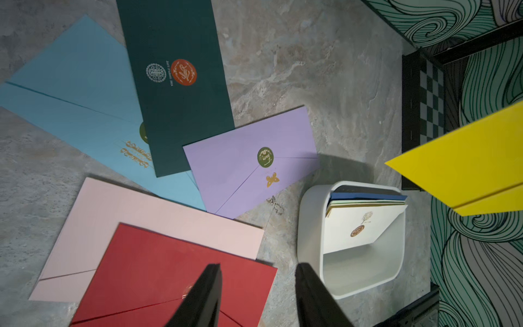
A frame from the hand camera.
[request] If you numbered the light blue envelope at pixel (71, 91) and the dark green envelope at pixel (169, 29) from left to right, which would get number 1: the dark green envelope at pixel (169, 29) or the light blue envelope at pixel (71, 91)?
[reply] the light blue envelope
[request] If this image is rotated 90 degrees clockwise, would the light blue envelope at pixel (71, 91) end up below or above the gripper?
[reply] above
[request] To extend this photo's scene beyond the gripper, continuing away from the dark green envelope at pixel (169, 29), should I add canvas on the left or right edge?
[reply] right
